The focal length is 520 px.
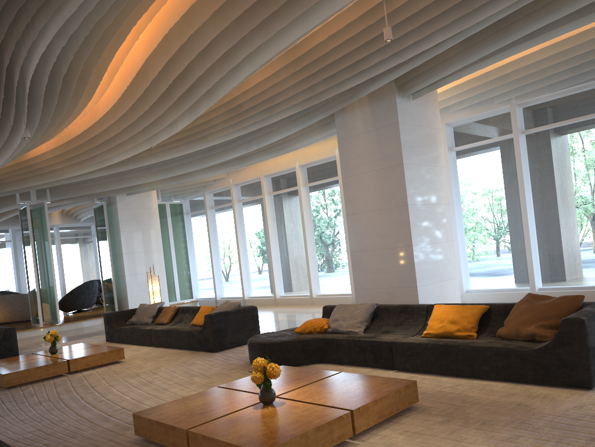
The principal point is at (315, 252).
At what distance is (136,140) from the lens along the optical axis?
9171 millimetres

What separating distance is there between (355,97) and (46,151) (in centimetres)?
672

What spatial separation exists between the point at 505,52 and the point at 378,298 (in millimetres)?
3982

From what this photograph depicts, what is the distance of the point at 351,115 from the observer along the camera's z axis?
840cm

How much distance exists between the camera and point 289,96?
769 centimetres

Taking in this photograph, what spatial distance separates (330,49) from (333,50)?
0.06 m

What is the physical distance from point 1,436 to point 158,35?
14.5 ft

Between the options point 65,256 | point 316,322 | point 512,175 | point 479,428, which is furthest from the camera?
point 65,256

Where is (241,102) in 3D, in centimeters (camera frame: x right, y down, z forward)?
(-119, -241, 826)

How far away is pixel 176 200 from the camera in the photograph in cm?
1635

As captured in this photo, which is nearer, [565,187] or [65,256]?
[565,187]

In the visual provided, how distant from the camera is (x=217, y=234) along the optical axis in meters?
15.8

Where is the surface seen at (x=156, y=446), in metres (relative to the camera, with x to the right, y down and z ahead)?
(-1.19, 1.45, 3.87)

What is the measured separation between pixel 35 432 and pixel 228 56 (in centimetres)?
445

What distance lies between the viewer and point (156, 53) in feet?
21.6

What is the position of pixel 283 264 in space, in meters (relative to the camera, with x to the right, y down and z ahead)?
(-0.86, 0.30, 13.83)

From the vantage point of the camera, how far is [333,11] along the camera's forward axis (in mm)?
4751

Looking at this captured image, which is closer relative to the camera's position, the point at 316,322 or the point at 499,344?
the point at 499,344

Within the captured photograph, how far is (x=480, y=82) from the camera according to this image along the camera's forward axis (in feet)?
28.6

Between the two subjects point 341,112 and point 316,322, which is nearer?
point 316,322

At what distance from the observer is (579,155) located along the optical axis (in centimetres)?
853

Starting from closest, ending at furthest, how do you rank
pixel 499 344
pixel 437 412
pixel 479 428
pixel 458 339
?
pixel 479 428 < pixel 437 412 < pixel 499 344 < pixel 458 339

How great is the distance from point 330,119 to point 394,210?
96.9 inches
